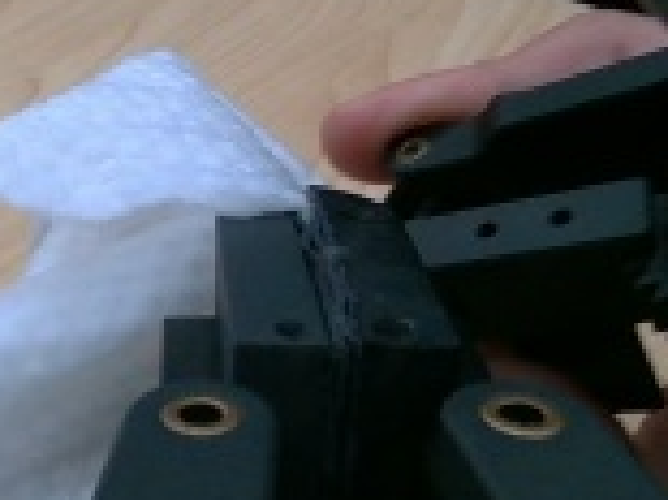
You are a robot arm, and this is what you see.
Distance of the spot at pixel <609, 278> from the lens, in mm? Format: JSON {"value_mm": 129}
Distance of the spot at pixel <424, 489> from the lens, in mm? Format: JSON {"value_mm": 86}
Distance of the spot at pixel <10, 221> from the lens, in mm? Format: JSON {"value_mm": 296}
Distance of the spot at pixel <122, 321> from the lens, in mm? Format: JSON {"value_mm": 129}
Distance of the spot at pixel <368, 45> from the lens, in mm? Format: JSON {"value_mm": 413}
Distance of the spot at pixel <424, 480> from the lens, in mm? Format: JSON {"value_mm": 86}
